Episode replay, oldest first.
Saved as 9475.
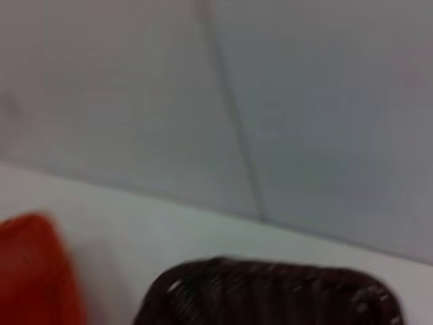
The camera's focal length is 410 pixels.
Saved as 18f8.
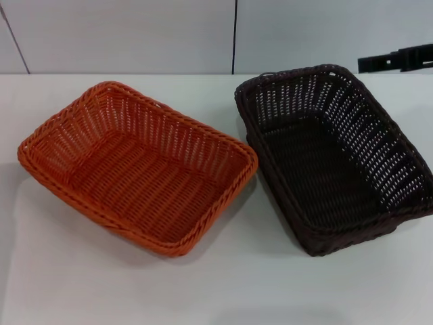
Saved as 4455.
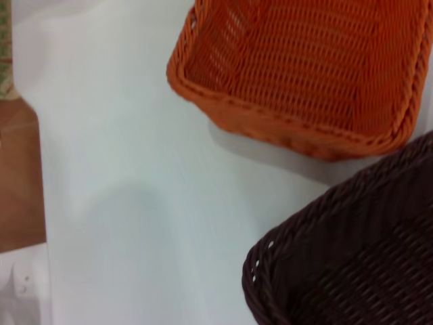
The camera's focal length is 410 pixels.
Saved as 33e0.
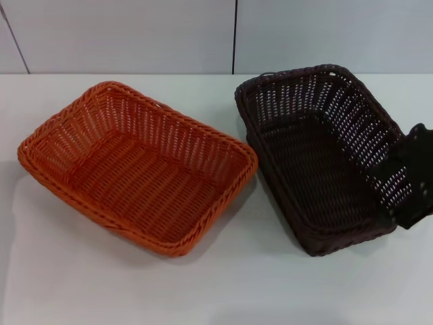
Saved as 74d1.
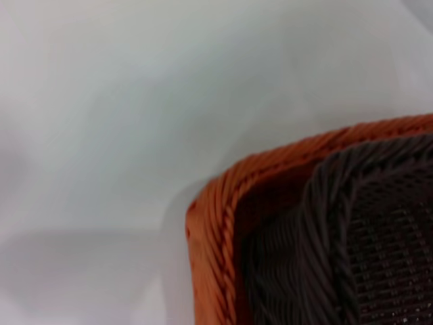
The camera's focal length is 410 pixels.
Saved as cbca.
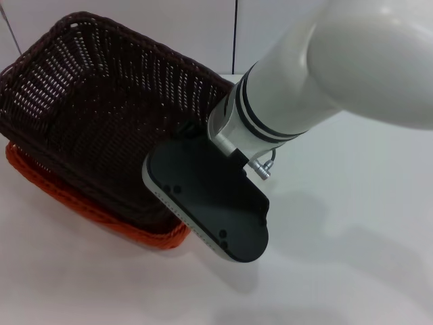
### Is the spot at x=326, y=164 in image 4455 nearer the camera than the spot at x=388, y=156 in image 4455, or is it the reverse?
spot at x=388, y=156 in image 4455

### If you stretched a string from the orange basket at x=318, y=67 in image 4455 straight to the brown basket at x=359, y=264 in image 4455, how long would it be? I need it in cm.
20.0

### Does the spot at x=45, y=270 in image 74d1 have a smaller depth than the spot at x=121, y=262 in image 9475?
Yep

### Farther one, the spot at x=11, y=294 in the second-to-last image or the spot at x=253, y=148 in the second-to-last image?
spot at x=253, y=148 in the second-to-last image

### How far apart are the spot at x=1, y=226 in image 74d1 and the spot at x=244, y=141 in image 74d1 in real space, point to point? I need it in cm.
16.6

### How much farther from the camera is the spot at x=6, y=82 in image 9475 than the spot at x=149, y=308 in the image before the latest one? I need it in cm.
30.2

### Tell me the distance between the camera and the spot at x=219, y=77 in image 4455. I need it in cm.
40.1

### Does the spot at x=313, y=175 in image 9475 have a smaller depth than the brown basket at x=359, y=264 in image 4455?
Nope

